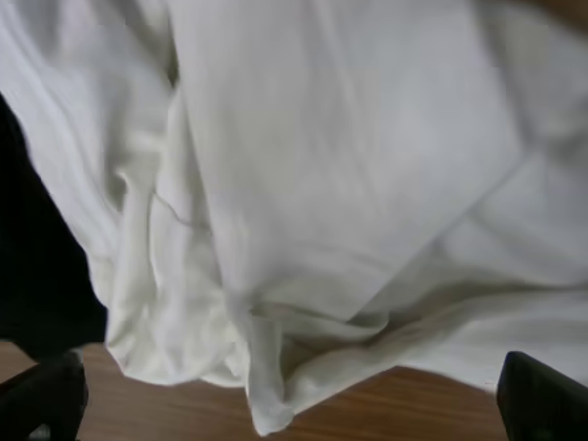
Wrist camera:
Checking: how far is the surface at column 482, row 248 from my camera right now?
Answer: It's roughly 0.182 m from the lens.
What's the z-distance of the surface at column 518, row 122 from the camera?
Answer: Maybe 0.158 m.
Which one is more distant from the lens: the surface at column 529, row 128 or the surface at column 575, row 362?
Answer: the surface at column 575, row 362
What's the distance from my viewpoint to the surface at column 498, row 58?
Answer: 0.149 m.
Guess how far the surface at column 127, row 40 is from the lens.
Answer: 0.117 m, roughly.
Depth of the surface at column 142, row 5 from the viewer?
Answer: Approximately 0.115 m.
